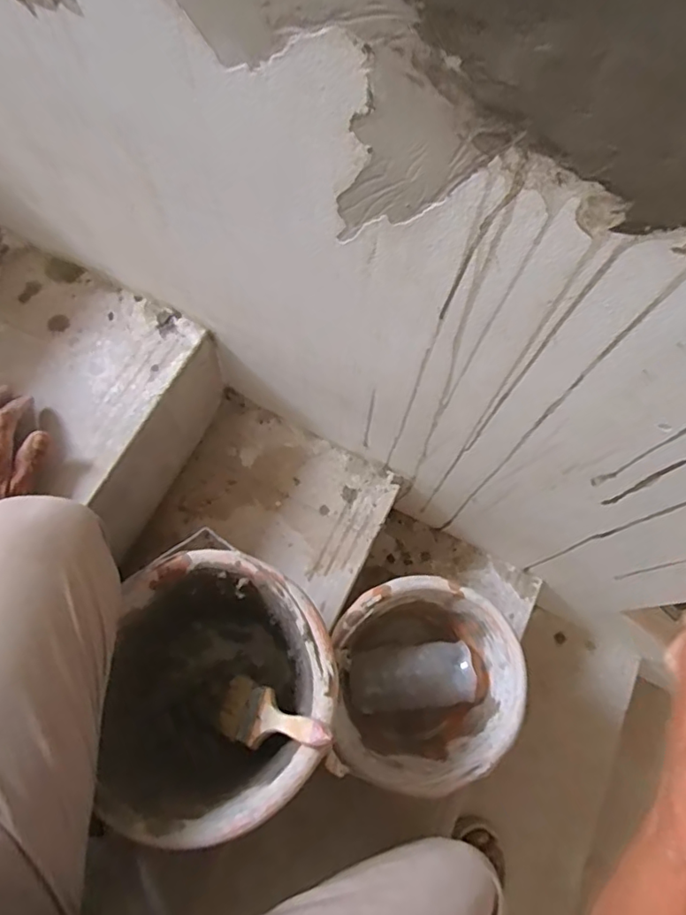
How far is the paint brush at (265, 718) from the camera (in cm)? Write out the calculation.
Edge pixels: (225, 693), (330, 743)
True size across the view ≈ 11.6 cm
Size in the image = √((330 − 225)² + (743 − 693)²) = 116 px
Focal length ≈ 540 px
Depth = focal length × true size / size in the image = 540 × 11.6 / 116 = 54.0 cm
